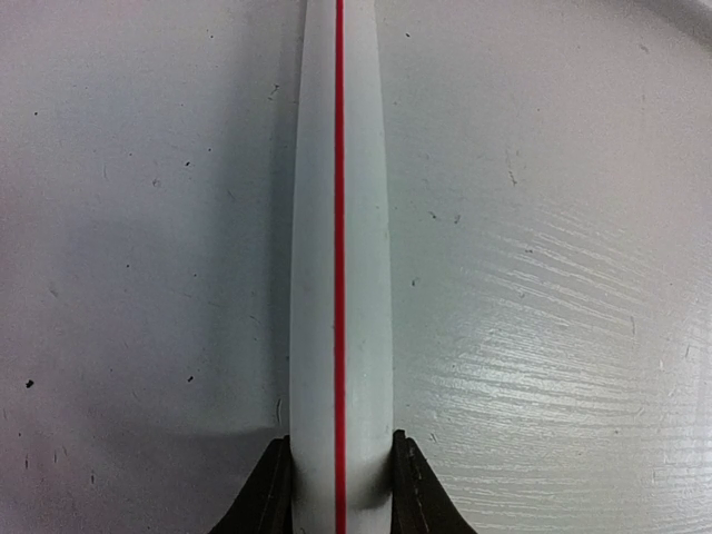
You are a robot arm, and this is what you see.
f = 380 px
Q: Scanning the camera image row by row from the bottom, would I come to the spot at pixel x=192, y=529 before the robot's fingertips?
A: Yes.
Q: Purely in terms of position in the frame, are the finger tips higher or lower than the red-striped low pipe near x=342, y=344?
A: Lower.
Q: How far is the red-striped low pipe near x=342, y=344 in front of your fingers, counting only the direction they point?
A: 0.017 m.
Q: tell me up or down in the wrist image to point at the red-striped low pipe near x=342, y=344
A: Up.
